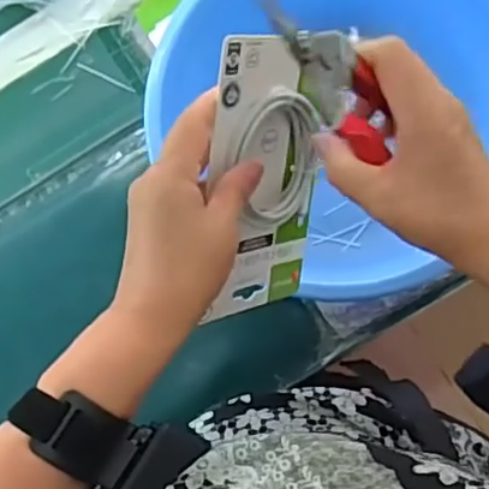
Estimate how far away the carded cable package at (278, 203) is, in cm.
45.3
